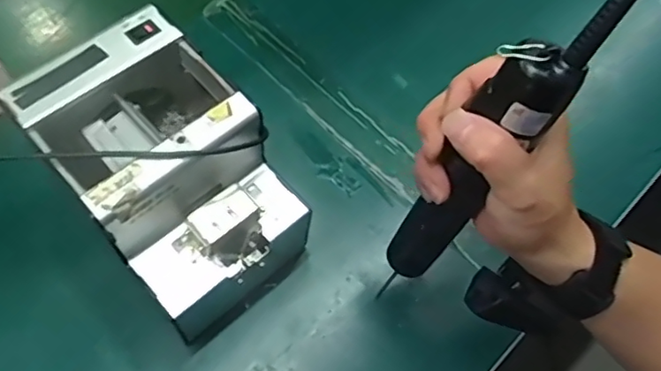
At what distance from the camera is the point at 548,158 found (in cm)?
31.3

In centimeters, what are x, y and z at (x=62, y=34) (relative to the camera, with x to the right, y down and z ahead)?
(-36.7, -20.6, 79.7)

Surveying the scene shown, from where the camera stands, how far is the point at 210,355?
0.46m

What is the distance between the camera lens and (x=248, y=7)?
2.024 ft

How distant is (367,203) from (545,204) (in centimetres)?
22.6

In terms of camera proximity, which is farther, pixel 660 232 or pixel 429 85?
pixel 660 232

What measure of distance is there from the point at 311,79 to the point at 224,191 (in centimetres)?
21.1

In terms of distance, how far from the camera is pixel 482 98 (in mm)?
308

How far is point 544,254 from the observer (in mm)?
346

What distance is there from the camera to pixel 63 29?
0.79m

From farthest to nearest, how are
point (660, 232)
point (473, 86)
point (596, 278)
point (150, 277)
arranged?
point (660, 232) → point (150, 277) → point (596, 278) → point (473, 86)

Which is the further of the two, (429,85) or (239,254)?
(429,85)

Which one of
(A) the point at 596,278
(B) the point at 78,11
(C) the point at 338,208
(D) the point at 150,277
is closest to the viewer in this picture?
(A) the point at 596,278

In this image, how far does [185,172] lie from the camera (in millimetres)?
380

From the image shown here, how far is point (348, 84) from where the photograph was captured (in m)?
0.58

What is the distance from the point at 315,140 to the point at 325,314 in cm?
16.9

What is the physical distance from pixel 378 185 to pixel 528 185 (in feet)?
0.77

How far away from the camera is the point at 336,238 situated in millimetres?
517

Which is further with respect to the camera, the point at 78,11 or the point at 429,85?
the point at 429,85

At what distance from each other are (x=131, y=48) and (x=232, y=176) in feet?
0.38

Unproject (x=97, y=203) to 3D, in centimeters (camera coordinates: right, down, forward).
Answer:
(-13.9, 1.1, 34.8)

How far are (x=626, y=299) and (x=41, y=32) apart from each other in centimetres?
76.5

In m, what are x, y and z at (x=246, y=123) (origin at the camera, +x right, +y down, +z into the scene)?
(-0.056, -0.042, 0.390)
